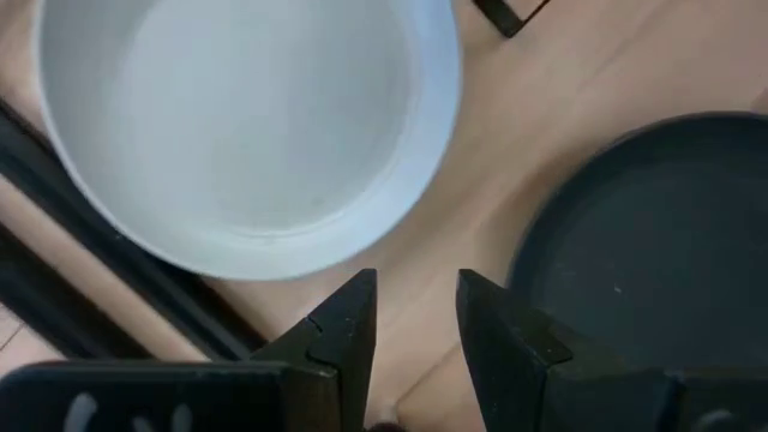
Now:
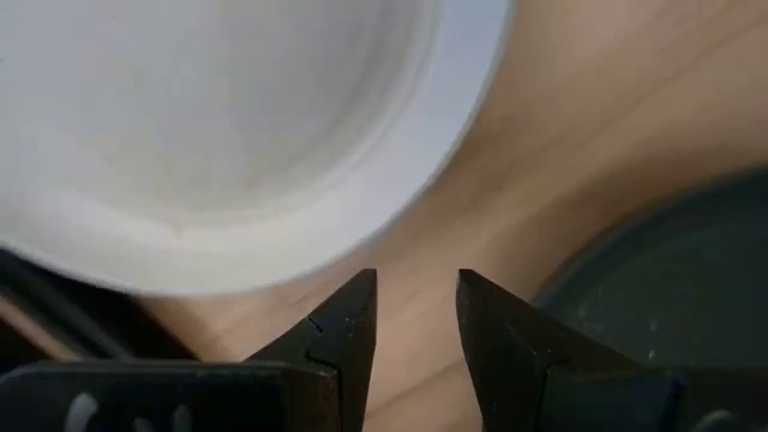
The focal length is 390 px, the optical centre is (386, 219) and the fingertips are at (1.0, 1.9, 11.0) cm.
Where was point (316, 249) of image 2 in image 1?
[357, 244]
